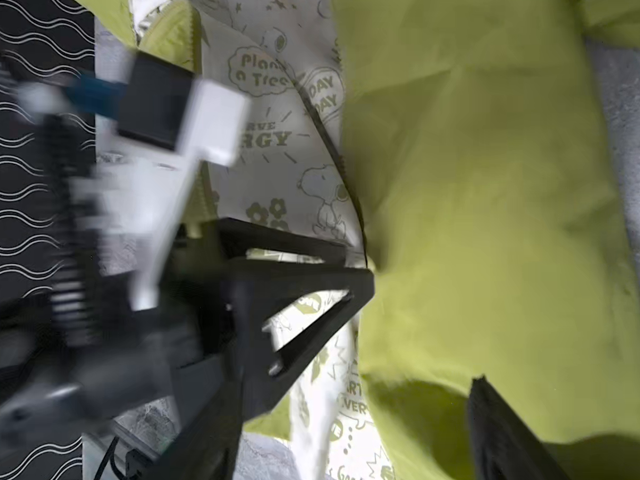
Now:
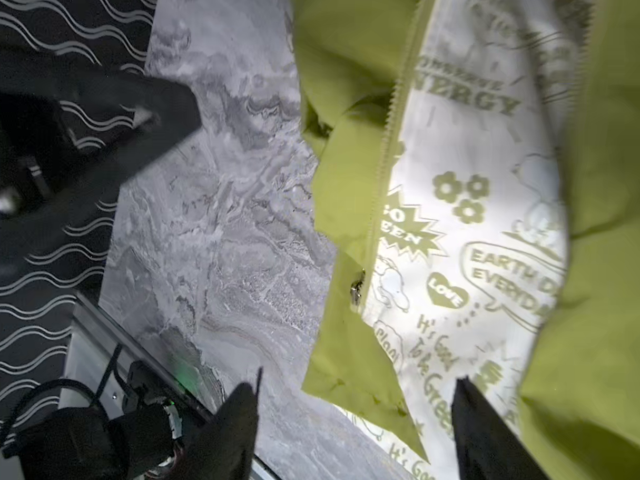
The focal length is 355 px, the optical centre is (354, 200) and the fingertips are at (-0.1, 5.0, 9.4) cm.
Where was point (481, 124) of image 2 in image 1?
[265, 158]
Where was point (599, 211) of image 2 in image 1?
[367, 199]
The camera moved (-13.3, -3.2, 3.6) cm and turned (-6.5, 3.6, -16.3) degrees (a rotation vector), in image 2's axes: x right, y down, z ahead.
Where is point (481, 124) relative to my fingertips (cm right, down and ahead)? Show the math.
Match in image 1: (265, 158)
Lens distortion: small
Corrected for the turn = (265, 158) rotated by (6.5, -3.6, 16.3) degrees = (261, 88)
Disparity in x = 261 − 481 = -220 px
Pixels from centre = 261 − 354 = -93 px
Depth = (focal length × move right − pixels from centre × move ahead) / disparity = (355 × (-13.3) − (-93) × 3.6) / (-220) = (-4721.5 − (-334.8)) / (-220) = -4386.7 / (-220) = 19.9 cm
Right of the camera ≈ 7.2 cm
Down from the camera ≈ -4.0 cm
From the fingertips = (right, down, depth) − fingertips = (7.2, -4.0, 19.9) − (-0.1, 5.0, 9.4) = (7.3, -9.0, 10.5) cm
Would the fingertips close on that exact spot? no
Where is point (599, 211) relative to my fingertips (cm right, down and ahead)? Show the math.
Match in image 1: (367, 199)
Lens distortion: small
Corrected for the turn = (367, 199) rotated by (6.5, -3.6, 16.3) degrees = (350, 160)
Disparity in x = 350 − 599 = -249 px
Pixels from centre = 350 − 354 = -4 px
Depth = (focal length × move right − pixels from centre × move ahead) / disparity = (355 × (-13.3) − (-4) × 3.6) / (-249) = (-4721.5 − (-14.4)) / (-249) = -4707.1 / (-249) = 18.9 cm
Right of the camera = (x − centre x) × depth / focal length = (599 − 354) × 18.9 / 355 = 13.0 cm
Down from the camera = (y − centre y) × depth / focal length = (211 − 200) × 18.9 / 355 = 0.6 cm
From the fingertips = (right, down, depth) − fingertips = (13.0, 0.6, 18.9) − (-0.1, 5.0, 9.4) = (13.1, -4.4, 9.5) cm
Would the fingertips close on that exact spot? no
